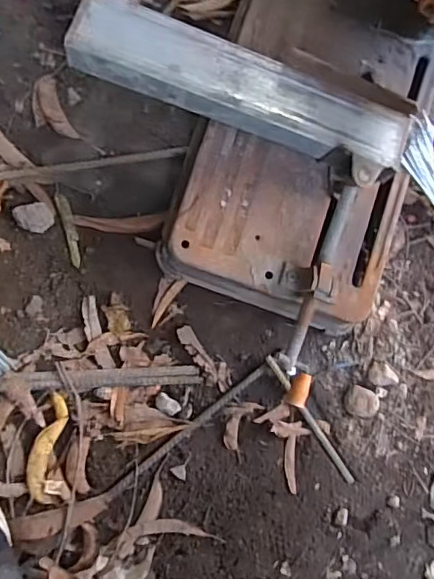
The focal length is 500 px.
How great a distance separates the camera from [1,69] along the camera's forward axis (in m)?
0.685

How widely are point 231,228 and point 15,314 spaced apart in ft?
0.961

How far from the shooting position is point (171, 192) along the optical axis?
680 millimetres

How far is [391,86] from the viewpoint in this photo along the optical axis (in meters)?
0.657

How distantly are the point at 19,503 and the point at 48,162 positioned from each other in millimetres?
428

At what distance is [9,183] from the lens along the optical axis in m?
0.656

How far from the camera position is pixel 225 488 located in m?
0.645

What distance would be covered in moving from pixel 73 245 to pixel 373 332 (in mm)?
421

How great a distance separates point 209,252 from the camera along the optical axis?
0.602 m

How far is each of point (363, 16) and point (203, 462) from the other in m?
0.602

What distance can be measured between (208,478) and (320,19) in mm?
606

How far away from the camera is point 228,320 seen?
67.6cm

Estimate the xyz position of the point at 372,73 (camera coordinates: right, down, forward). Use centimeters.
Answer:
(19.6, -27.0, 64.5)

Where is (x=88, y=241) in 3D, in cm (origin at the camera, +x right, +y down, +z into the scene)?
(-16.6, -6.1, 67.3)

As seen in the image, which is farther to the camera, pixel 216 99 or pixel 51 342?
pixel 51 342

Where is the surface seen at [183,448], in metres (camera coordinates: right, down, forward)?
(-0.044, 0.208, 0.648)

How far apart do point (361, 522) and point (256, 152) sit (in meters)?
0.507

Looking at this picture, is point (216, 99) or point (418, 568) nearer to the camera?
point (216, 99)

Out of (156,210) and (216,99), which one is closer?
(216,99)

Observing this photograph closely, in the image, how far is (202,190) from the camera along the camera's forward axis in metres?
0.608

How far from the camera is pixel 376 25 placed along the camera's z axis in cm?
65.4
